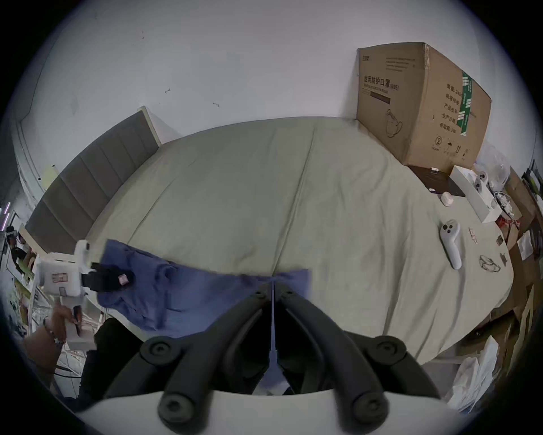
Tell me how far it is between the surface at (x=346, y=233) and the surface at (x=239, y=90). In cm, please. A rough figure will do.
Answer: 102
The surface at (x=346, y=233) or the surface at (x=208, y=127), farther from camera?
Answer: surface at (x=208, y=127)
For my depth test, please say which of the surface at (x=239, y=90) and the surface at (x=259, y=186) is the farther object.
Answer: surface at (x=239, y=90)
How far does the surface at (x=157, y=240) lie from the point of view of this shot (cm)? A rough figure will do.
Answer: 36
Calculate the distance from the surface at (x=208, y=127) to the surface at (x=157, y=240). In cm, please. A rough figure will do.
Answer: 95
